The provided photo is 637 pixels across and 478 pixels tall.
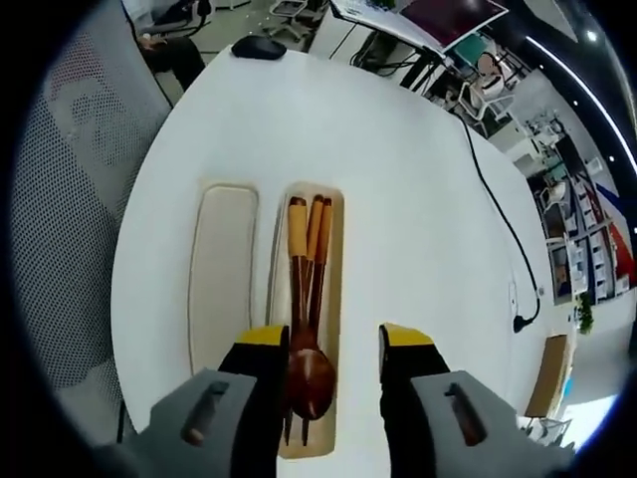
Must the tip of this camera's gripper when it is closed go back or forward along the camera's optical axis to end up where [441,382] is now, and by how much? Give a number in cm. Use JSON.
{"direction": "back", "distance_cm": 7.8}

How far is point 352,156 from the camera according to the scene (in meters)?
0.237

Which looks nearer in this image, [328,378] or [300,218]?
[328,378]

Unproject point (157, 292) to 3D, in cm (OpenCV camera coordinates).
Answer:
(-13.9, 4.8, 12.3)

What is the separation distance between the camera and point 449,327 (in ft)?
0.681

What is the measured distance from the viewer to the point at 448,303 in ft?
0.715

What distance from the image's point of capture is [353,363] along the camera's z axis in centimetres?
16.0

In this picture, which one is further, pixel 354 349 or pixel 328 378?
pixel 354 349

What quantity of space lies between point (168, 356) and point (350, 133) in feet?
1.020

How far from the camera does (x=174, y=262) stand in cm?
13.7

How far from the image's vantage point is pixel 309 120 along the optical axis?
235 mm

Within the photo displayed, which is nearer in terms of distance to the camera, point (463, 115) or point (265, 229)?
point (265, 229)

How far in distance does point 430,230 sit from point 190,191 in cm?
27.0

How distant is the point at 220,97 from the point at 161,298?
0.245m

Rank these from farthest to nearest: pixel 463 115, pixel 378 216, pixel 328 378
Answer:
1. pixel 463 115
2. pixel 378 216
3. pixel 328 378

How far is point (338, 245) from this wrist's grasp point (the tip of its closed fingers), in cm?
6.3

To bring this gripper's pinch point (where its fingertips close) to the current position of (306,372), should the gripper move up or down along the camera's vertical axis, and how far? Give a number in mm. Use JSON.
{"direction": "down", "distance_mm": 43}

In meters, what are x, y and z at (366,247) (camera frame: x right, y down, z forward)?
(0.037, 0.014, 0.203)

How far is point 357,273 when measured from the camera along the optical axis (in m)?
0.191

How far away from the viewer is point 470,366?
200 millimetres

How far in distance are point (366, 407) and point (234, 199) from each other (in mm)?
231

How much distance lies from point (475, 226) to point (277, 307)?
32.3 centimetres

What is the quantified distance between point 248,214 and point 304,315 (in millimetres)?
96

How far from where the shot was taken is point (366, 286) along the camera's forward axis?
0.189 metres

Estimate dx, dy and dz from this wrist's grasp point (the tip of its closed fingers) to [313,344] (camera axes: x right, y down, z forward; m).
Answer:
(-0.023, 0.027, 0.013)

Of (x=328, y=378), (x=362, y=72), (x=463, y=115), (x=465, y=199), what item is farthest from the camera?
(x=463, y=115)

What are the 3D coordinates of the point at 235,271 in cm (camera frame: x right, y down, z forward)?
(-7.5, 3.0, 15.4)
